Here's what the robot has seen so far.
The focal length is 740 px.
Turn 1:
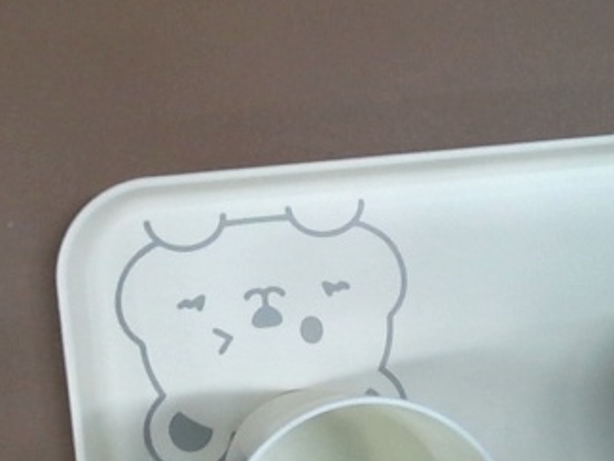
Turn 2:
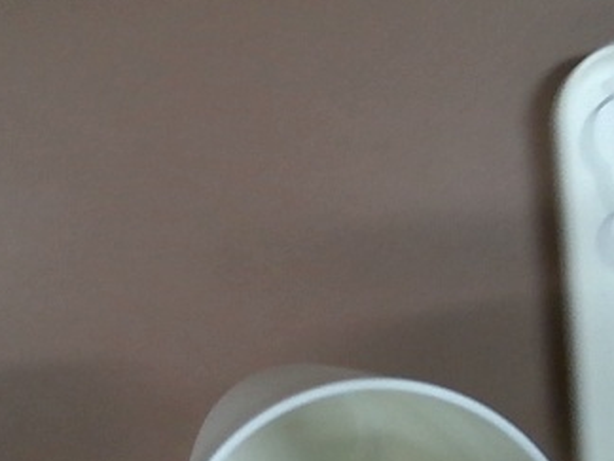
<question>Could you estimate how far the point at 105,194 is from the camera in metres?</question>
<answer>~0.318 metres.</answer>
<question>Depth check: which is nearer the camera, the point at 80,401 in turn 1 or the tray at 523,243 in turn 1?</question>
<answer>The point at 80,401 in turn 1.</answer>
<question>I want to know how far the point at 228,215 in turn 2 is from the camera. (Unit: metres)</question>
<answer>~0.328 metres.</answer>
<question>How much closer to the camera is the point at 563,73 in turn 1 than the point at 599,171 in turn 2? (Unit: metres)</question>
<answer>0.069 metres.</answer>
